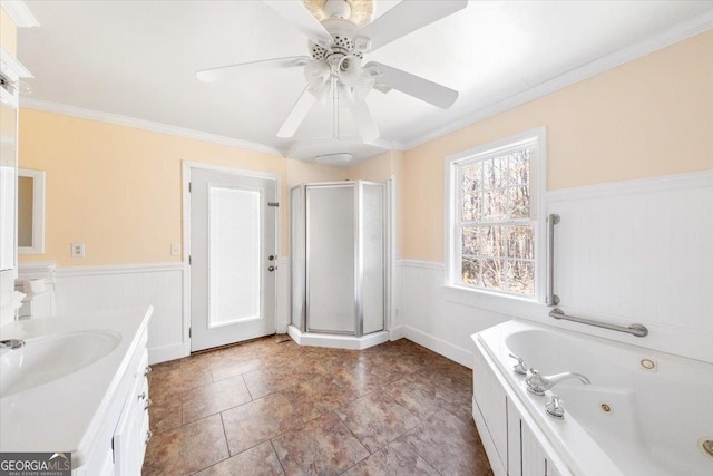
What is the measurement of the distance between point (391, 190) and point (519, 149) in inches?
53.8

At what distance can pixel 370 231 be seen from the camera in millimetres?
3125

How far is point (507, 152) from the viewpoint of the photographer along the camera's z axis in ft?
7.50

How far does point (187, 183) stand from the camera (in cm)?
276

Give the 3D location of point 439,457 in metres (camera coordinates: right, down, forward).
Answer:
(0.47, 1.23, 1.48)

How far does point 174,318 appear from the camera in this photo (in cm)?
269

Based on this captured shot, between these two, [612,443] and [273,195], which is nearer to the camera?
[612,443]

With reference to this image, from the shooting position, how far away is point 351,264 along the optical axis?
304 centimetres

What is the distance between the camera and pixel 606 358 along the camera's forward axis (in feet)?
5.10

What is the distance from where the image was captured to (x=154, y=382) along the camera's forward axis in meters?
2.23

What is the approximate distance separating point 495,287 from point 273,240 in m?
2.51

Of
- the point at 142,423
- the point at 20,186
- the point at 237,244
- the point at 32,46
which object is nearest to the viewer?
the point at 142,423

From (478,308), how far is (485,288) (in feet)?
0.64

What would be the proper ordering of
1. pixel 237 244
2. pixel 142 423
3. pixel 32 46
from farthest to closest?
pixel 237 244, pixel 32 46, pixel 142 423

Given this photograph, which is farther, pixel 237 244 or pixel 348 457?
pixel 237 244

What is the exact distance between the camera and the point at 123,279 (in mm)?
2463

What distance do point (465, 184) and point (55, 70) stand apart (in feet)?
10.8

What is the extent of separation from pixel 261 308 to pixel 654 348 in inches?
132

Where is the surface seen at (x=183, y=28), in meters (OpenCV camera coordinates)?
(-0.93, -1.13, 1.42)

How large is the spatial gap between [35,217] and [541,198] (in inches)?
156

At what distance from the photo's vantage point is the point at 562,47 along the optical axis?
1587 mm

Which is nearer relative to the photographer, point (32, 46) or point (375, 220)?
point (32, 46)

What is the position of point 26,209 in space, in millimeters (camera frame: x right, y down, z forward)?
(-2592, -227, 2072)
